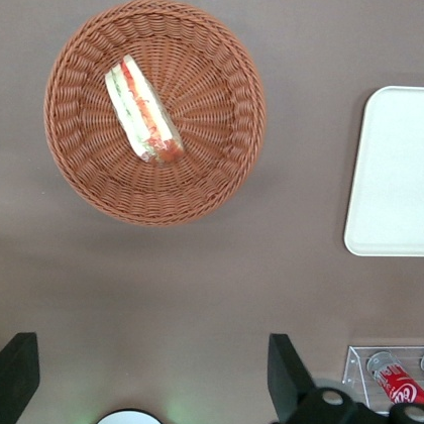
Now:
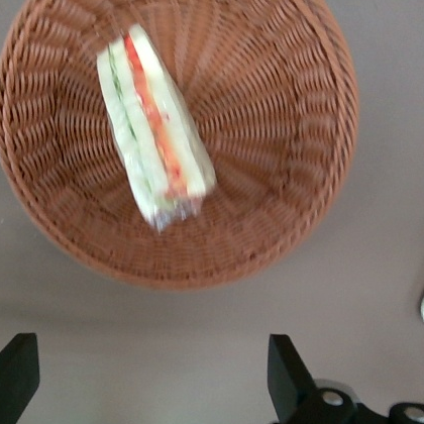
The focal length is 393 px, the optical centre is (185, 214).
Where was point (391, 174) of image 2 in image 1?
[302, 140]
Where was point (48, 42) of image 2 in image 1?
[76, 69]
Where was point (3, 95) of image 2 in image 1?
[50, 99]
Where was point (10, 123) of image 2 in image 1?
[54, 117]
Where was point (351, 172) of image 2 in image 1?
[275, 140]
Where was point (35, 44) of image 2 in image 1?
[69, 70]
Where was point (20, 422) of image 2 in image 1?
[54, 363]
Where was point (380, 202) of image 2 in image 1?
[298, 161]
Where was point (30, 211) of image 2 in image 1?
[66, 175]
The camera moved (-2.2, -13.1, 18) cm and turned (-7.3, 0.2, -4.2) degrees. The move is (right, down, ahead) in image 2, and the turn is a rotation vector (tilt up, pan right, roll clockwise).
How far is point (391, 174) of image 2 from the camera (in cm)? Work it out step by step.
Match in image 1: (302, 140)
Lens distortion: small
With the camera's turn undone = (302, 140) rotated by (7.3, -0.2, 4.2) degrees = (311, 96)
Parallax in x = 311 − 391 = -80 px
Pixels from centre = 311 − 185 = 126 px
Depth = (focal length × move right − pixels from centre × move ahead) ÷ parallax = (393 × (-2.2) − 126 × 18) ÷ (-80) = (-864.6 − 2268) ÷ (-80) = -3132.6 ÷ (-80) = 39.2 cm
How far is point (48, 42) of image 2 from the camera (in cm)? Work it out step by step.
Match in image 1: (76, 69)
Lens distortion: small
With the camera's turn undone = (76, 69) rotated by (7.3, -0.2, 4.2) degrees = (81, 0)
Parallax in y = 0 − 42 = -42 px
Pixels from centre = 0 − 214 = -214 px
Depth = (focal length × move down − pixels from centre × move ahead) ÷ parallax = (393 × (-13.1) − (-214) × 18) ÷ (-42) = (-5148.3 − (-3852)) ÷ (-42) = -1296.3 ÷ (-42) = 30.9 cm
